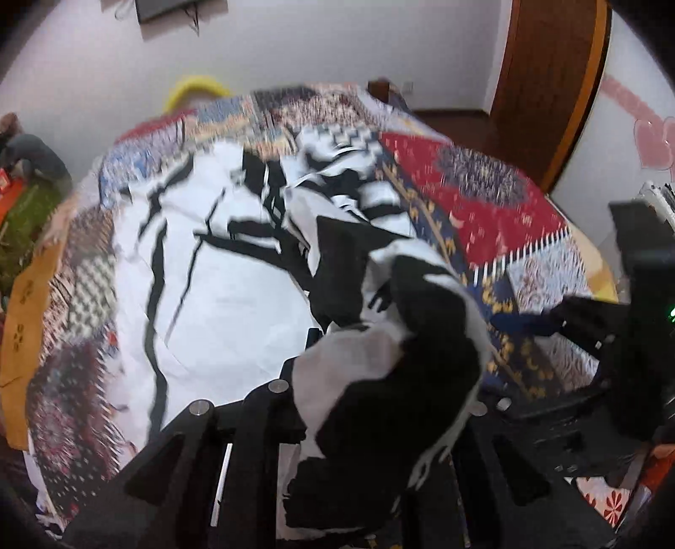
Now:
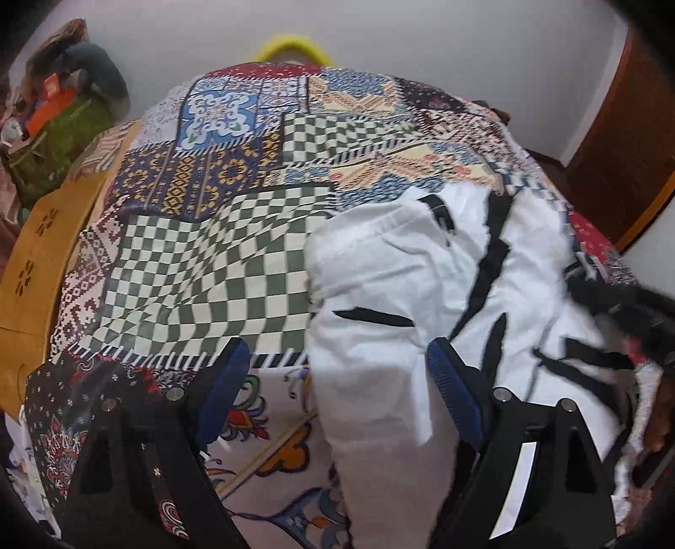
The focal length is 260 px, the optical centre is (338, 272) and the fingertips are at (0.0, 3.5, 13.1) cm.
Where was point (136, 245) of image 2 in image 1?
[84, 279]
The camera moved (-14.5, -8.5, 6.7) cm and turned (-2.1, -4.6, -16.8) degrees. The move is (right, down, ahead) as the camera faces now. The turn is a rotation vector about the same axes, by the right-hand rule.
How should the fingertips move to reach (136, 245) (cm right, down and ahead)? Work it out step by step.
Same point in image 1: (84, 279)
Lens distortion: too large to triangulate
Estimated depth ~ 23.3 cm
Right of the camera ~ -23.4 cm
Down from the camera ~ -3.2 cm
Offset = (right, down, depth) - fingertips = (-23.4, -3.2, 23.3) - (0.0, 3.5, 13.1) = (-23.4, -6.7, 10.2) cm
Would closing now pinch that exact spot? no
